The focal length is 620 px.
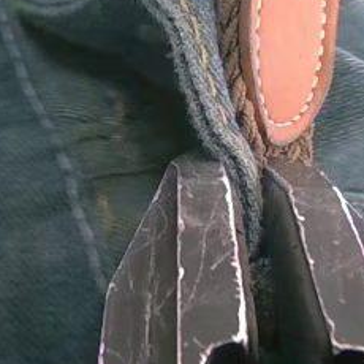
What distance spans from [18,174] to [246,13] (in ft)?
0.150

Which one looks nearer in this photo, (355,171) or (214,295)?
(214,295)

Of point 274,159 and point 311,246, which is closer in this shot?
point 311,246

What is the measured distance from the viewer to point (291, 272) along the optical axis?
0.229ft

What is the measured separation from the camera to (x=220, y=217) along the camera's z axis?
0.244ft

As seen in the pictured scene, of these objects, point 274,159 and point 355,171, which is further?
point 355,171

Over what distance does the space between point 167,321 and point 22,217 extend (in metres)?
0.043

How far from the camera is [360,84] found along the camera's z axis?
144 millimetres

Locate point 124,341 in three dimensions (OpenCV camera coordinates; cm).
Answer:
(-0.6, 1.5, 6.4)

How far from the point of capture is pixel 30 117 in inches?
4.33

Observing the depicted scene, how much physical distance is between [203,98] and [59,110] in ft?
0.108

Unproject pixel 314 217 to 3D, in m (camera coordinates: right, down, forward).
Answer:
(0.016, 0.004, 0.075)

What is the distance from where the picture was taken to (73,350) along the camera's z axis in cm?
9.4

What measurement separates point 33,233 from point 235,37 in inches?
1.76

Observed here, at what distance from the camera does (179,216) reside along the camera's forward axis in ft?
0.245

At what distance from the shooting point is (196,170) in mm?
85

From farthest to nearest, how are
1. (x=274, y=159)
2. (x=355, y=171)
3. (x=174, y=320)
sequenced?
(x=355, y=171) → (x=274, y=159) → (x=174, y=320)

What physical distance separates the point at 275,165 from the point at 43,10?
0.055 m

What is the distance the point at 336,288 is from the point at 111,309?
2.4 centimetres

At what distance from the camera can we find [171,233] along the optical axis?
0.240 feet

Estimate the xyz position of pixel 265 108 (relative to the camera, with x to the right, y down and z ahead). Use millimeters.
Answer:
(13, -12, 99)

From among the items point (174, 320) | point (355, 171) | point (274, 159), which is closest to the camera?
point (174, 320)

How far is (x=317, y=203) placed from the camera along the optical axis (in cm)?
7.8
